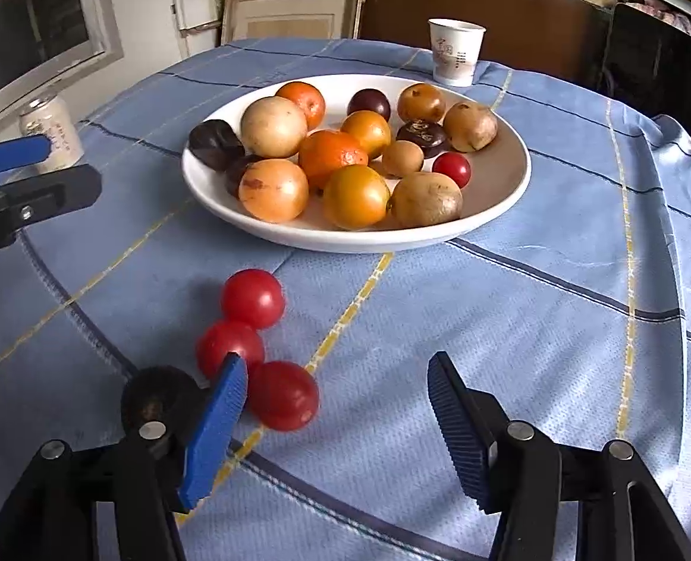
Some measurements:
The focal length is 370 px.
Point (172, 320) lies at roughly 7 inches from the camera.
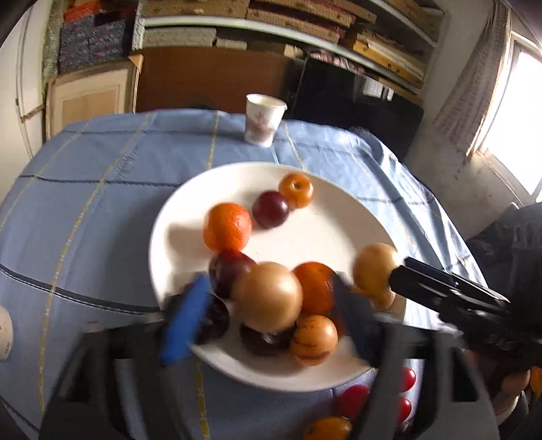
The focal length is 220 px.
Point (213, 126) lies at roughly 16 inches from the camera.
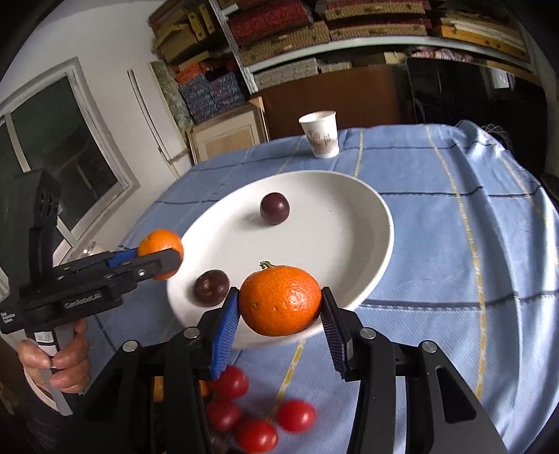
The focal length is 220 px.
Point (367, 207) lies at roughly 9 inches from the camera.
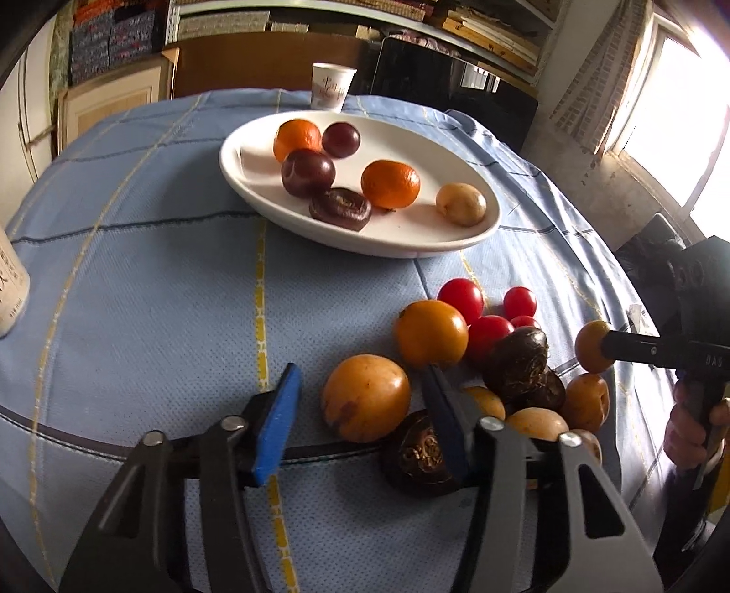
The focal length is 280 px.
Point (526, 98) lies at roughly 41 inches from the camera.
